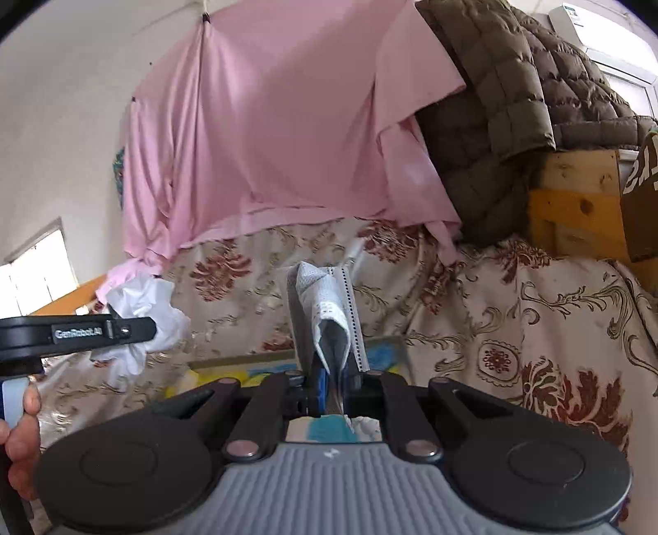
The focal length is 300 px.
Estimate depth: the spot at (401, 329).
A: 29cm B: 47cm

B: 47cm

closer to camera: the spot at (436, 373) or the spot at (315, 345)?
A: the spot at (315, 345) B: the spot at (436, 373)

A: the spot at (315, 345)

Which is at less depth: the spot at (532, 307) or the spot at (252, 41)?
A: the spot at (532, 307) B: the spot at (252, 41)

A: the spot at (532, 307)

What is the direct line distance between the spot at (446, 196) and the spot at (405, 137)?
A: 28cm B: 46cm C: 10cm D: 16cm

D: 16cm

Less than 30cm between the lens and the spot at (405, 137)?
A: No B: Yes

A: No

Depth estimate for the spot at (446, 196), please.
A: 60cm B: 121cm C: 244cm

A: 60cm

